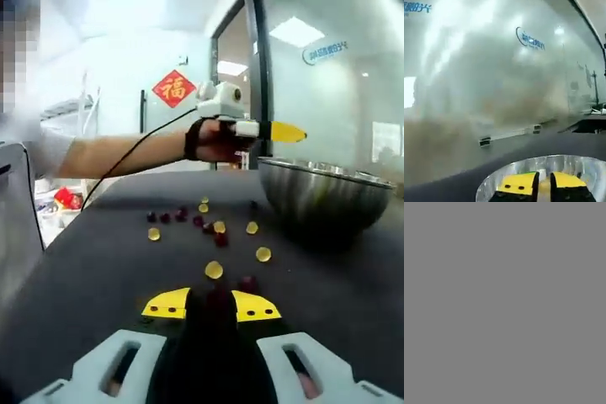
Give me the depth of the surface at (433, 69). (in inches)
14.9 inches
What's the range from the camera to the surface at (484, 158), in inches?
19.3 inches
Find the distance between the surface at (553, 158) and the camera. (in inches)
9.0 inches
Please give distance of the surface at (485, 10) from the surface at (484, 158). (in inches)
24.3 inches
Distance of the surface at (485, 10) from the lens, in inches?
19.7 inches
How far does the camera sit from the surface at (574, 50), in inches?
46.8 inches
